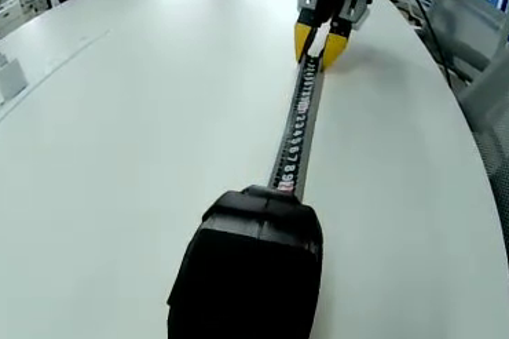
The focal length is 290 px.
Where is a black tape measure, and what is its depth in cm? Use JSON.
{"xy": [244, 295], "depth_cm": 7.5}
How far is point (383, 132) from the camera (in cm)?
24.5
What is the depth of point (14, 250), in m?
0.174
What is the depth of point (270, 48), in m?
0.344
